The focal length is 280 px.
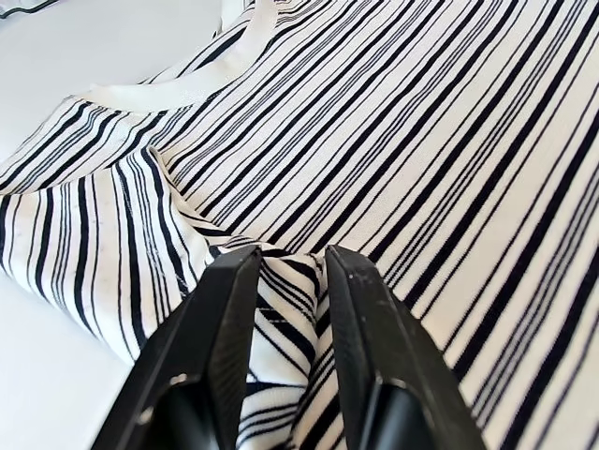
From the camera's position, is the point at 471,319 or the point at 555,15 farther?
the point at 555,15

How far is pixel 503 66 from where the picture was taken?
138mm

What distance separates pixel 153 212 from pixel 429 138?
0.418ft

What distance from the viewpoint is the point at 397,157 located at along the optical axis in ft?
0.41

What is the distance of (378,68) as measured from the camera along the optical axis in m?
0.15

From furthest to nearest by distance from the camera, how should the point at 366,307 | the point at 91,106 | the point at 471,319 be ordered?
the point at 91,106, the point at 471,319, the point at 366,307

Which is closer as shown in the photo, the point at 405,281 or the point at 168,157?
the point at 405,281

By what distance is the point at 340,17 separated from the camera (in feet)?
0.61

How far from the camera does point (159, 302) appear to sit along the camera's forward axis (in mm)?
106

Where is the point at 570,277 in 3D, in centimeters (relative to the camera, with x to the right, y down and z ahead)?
(8.6, 1.2, 9.0)

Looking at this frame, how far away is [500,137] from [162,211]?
0.15 m

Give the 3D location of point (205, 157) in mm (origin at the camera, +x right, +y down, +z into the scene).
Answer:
(-50, -43, 146)

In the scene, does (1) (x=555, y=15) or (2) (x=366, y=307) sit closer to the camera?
(2) (x=366, y=307)

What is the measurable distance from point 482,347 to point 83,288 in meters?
0.14

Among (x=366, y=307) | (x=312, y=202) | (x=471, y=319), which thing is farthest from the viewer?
(x=312, y=202)

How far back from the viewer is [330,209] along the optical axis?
119mm

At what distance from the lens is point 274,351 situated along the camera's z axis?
85 millimetres

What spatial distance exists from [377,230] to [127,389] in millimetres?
91

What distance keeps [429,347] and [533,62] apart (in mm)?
160

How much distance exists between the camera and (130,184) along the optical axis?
0.459 ft

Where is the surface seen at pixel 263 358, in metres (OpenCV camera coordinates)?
(-0.011, 0.035, 0.085)

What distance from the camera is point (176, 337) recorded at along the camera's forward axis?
0.191 feet

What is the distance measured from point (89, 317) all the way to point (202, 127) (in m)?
0.11
